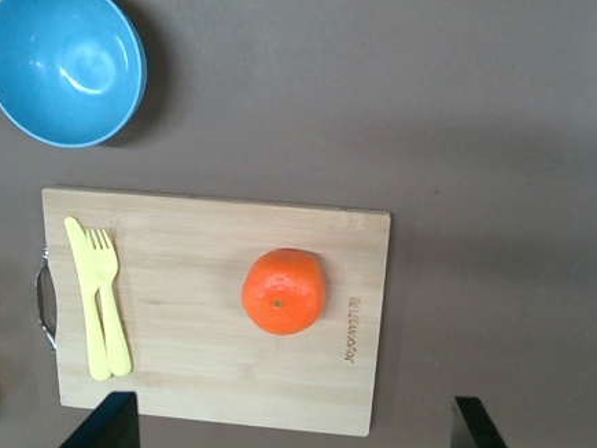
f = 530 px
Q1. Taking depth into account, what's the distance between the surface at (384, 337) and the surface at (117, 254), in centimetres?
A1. 27.4 cm

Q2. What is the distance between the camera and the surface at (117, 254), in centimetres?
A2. 52.2 cm

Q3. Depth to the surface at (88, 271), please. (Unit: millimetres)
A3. 525 mm

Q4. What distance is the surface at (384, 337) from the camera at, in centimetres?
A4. 53.1 cm

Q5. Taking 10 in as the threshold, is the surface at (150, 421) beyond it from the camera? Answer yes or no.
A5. yes

